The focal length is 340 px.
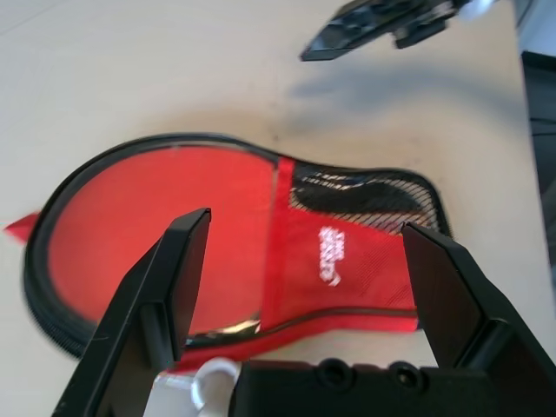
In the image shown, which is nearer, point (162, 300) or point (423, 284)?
point (162, 300)

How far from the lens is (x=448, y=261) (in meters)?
0.094

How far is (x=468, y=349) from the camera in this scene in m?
0.082

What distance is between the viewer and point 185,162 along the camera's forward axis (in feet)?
0.872

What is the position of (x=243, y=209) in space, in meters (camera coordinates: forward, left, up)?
(0.241, 0.024, 0.000)

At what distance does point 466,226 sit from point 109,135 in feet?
1.004

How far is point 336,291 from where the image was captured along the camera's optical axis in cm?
20.4

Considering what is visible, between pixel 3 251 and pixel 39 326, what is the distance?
0.246 ft

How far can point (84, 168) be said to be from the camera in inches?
9.90

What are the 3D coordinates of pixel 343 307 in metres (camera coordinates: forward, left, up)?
(0.199, -0.038, -0.057)

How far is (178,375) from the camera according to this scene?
7.35 inches

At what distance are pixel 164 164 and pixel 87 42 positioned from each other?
24.3 cm

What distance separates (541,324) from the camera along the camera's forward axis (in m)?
0.222

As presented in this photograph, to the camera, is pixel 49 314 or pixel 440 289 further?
pixel 49 314

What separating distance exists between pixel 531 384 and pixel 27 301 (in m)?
0.233

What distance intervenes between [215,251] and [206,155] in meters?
0.086

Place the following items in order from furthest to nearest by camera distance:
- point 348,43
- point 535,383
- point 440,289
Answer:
point 348,43 → point 440,289 → point 535,383

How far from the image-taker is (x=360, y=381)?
0.192ft

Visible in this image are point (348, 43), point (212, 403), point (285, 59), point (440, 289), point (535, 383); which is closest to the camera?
point (535, 383)

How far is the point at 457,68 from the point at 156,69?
1.089 ft

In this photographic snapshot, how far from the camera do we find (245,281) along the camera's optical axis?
208 millimetres

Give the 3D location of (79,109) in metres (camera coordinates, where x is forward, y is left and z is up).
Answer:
(0.319, 0.186, 0.095)

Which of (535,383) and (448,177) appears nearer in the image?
(535,383)
